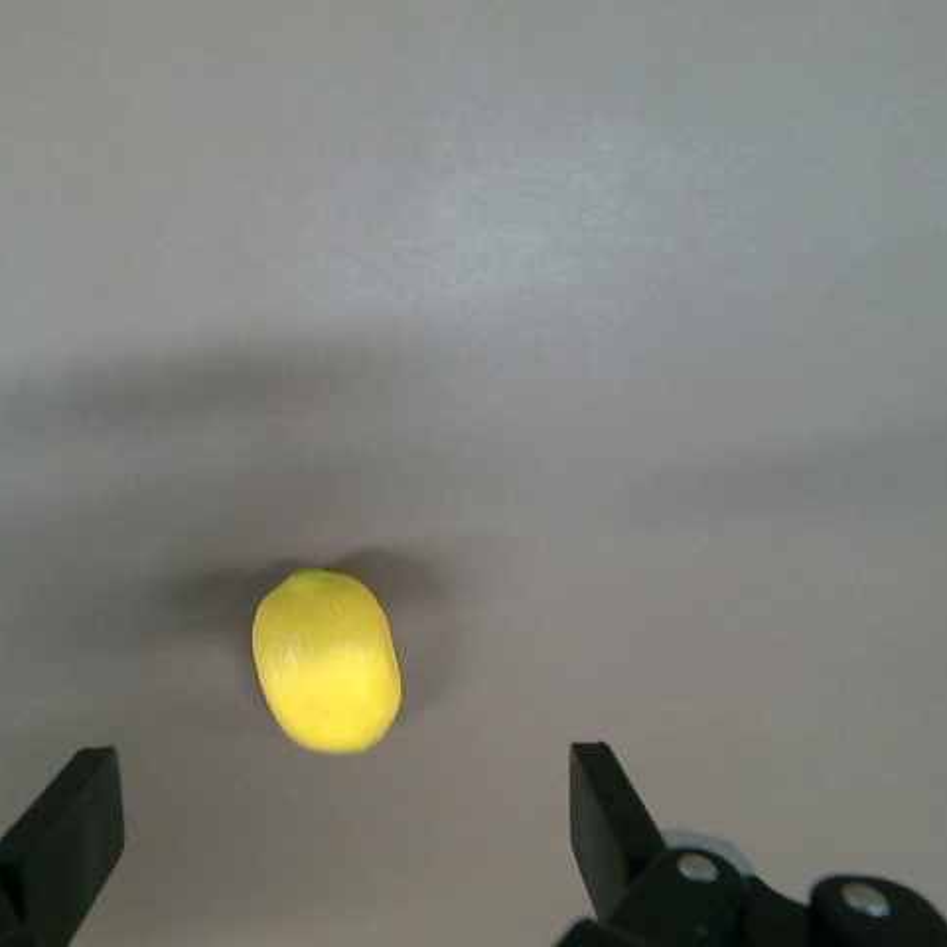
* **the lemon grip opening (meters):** 0.059
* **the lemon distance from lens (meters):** 0.310
